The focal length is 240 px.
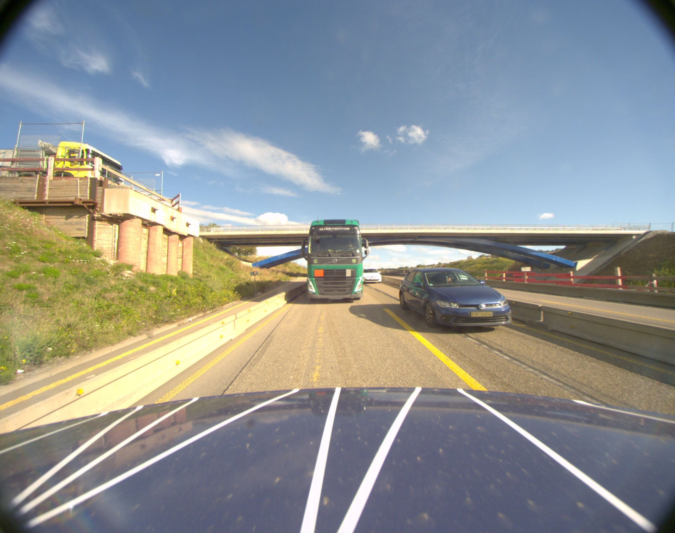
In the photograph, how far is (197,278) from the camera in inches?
674

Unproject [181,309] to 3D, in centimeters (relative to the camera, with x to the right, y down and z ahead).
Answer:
(-523, 133, 791)

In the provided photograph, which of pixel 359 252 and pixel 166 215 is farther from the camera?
pixel 166 215

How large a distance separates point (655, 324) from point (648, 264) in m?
45.9

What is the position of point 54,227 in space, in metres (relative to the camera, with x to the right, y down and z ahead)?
(-13.79, -2.04, 11.50)

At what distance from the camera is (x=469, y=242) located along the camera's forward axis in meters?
43.4

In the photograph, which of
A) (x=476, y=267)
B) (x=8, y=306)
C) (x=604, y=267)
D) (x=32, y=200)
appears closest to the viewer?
(x=8, y=306)

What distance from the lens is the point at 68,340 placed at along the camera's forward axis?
466cm

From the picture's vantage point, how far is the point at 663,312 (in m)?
8.10

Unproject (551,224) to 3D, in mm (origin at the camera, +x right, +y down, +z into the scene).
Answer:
(36683, -7667, 40846)

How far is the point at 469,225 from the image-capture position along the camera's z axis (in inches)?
1586

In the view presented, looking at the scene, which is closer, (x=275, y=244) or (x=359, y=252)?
(x=359, y=252)

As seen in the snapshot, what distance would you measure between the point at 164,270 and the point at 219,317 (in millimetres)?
9294

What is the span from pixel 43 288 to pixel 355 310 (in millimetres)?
10440

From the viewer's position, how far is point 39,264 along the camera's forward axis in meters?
8.64

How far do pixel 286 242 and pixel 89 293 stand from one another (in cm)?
3803

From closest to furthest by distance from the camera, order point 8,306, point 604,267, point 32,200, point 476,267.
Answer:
1. point 8,306
2. point 32,200
3. point 604,267
4. point 476,267

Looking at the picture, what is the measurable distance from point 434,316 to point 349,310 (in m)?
3.94

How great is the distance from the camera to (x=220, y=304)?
980cm

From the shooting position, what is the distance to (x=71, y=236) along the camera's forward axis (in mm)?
11513

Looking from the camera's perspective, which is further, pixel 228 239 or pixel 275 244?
pixel 275 244

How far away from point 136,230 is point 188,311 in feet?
25.2

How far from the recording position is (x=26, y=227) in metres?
10.3
